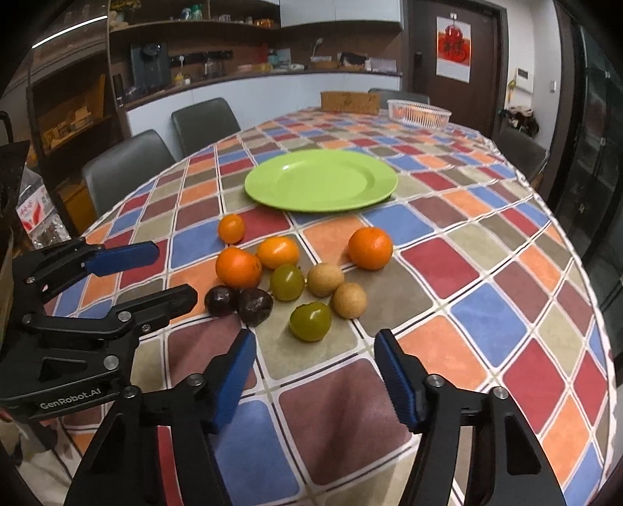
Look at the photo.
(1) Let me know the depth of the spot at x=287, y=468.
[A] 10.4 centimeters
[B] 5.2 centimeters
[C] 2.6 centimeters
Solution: [A] 10.4 centimeters
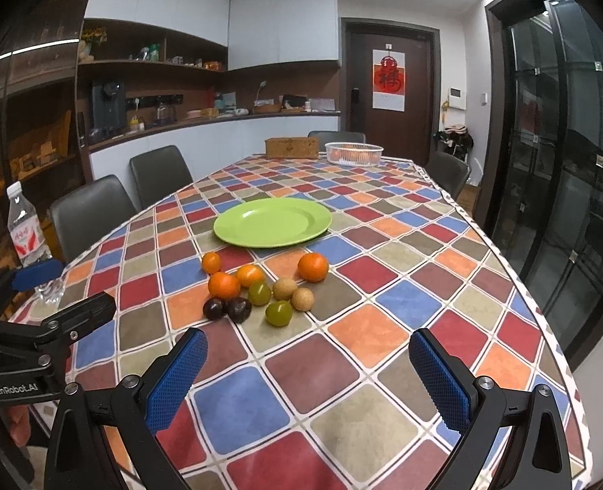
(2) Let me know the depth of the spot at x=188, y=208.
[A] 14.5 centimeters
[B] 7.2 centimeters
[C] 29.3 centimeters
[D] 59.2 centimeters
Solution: [D] 59.2 centimeters
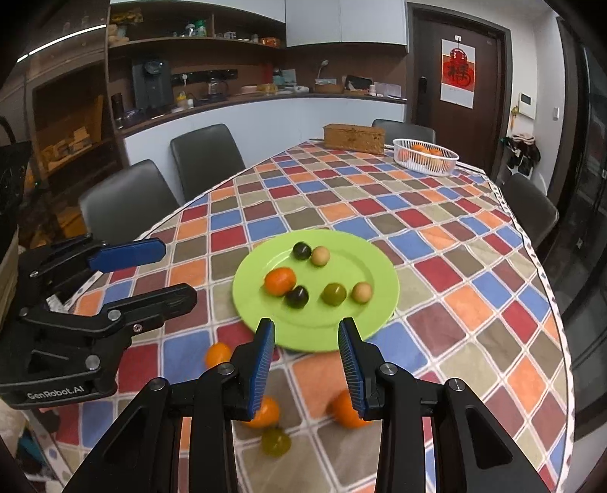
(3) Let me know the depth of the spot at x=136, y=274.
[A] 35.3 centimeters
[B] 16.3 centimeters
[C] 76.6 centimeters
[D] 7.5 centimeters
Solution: [A] 35.3 centimeters
